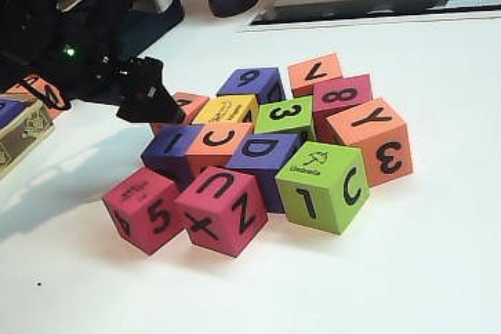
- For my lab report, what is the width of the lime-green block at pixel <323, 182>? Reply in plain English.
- It measures about 7.8 centimeters.
